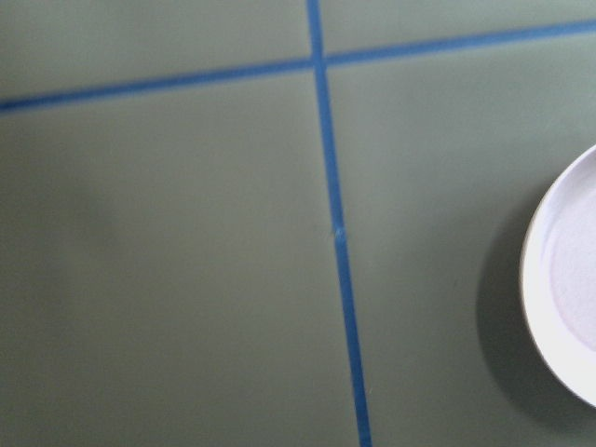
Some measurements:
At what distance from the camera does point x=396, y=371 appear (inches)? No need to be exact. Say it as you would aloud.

Fourteen inches

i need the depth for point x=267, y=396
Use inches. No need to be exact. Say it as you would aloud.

Fourteen inches

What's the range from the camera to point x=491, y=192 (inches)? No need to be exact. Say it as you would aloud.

Fourteen inches

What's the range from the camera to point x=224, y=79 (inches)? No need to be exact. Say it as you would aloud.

Fourteen inches

